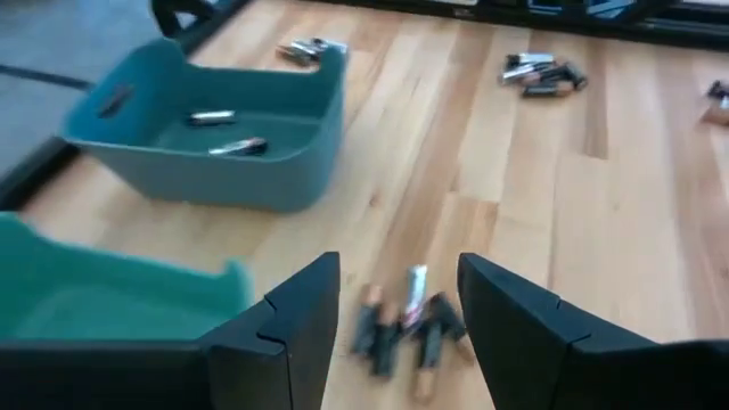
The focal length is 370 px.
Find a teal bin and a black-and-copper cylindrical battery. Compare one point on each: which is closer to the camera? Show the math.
Teal bin: at (125, 124), depth: about 33.1 cm
Black-and-copper cylindrical battery: at (362, 343), depth: about 23.6 cm
Compare the depths: 23.6 < 33.1
Answer: black-and-copper cylindrical battery
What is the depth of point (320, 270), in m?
0.091
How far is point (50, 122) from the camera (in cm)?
175.3
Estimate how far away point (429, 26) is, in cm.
48.6
